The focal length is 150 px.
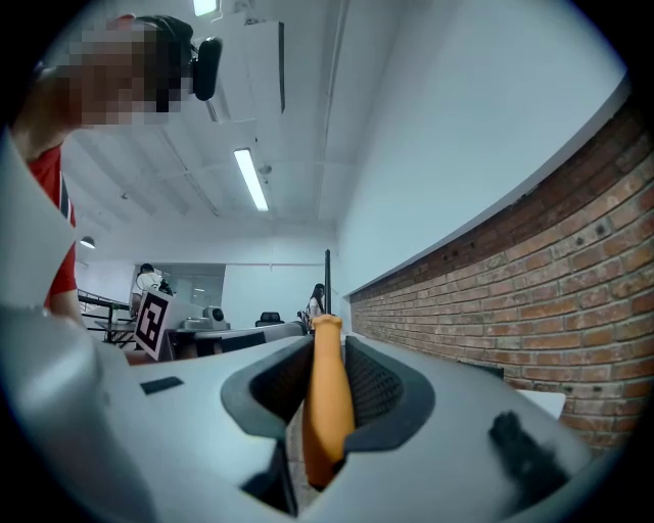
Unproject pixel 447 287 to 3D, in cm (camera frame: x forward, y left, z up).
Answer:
(76.3, -69.1, -15.4)

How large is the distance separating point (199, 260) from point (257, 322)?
2.062 metres

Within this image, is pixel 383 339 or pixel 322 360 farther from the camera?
pixel 383 339

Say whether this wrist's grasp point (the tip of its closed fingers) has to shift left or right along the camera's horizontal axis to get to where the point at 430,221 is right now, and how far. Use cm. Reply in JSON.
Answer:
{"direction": "right", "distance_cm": 56.5}

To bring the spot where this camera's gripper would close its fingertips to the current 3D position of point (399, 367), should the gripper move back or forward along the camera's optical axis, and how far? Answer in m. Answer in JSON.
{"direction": "back", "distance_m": 0.049}

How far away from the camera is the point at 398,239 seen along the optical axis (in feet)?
3.539

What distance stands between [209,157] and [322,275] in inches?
121.04

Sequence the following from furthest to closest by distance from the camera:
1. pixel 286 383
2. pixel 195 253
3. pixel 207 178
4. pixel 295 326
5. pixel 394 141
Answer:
pixel 195 253, pixel 207 178, pixel 394 141, pixel 295 326, pixel 286 383

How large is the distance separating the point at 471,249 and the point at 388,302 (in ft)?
3.281

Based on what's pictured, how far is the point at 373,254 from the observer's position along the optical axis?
1.534 metres

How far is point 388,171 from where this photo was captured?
1147 millimetres

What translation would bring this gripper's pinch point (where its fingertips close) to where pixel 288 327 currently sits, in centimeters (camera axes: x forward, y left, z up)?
(3.3, 3.1, -1.1)

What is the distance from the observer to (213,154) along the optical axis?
187.0 centimetres

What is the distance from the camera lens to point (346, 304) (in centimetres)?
303.9

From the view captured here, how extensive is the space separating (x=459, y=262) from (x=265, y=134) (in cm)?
258.2

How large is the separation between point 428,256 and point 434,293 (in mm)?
245

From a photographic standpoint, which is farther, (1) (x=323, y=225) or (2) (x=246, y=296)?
(1) (x=323, y=225)

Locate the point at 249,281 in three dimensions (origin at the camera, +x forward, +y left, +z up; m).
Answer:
(3.027, 1.649, -0.428)

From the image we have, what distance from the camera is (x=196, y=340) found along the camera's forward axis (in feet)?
0.360

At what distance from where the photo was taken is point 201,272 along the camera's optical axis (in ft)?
10.365

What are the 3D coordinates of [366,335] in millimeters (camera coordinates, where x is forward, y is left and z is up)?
(2064, -547, -1074)

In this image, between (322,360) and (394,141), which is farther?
(394,141)

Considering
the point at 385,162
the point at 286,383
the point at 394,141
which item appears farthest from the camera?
the point at 385,162

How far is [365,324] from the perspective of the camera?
2132 millimetres

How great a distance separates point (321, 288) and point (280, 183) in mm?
2045

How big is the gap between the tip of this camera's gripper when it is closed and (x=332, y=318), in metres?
0.015

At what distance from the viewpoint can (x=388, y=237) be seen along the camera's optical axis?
1217 millimetres
